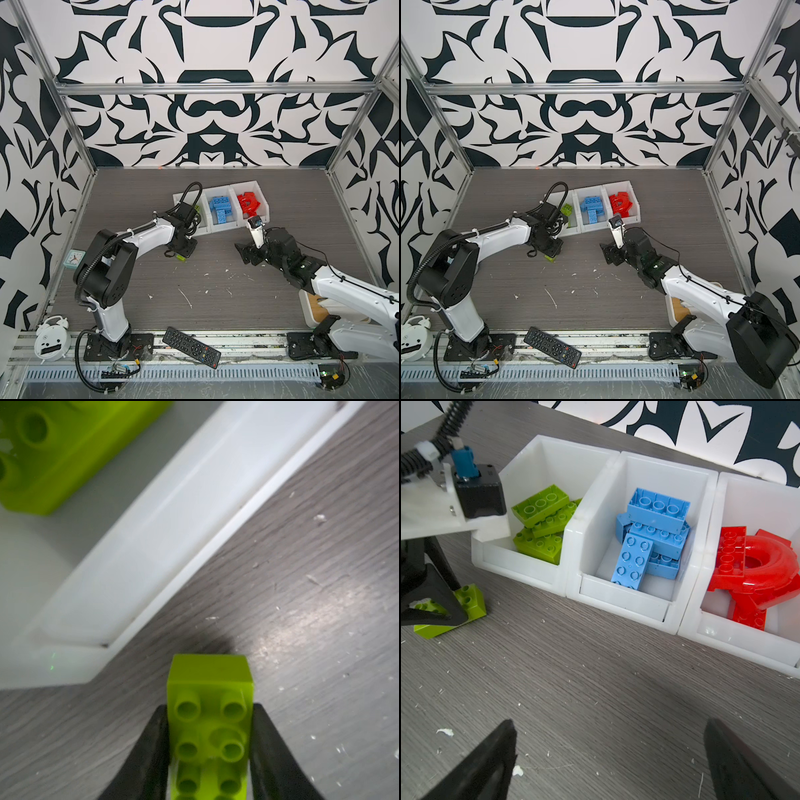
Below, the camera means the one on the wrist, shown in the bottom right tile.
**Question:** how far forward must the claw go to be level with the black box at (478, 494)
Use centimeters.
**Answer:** ~11.6 centimeters.

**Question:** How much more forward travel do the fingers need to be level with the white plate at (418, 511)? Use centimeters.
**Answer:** ~10.6 centimeters.

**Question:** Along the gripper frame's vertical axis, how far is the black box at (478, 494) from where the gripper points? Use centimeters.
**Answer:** Up 8.0 centimeters.

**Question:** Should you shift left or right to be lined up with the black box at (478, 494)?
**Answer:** Left.

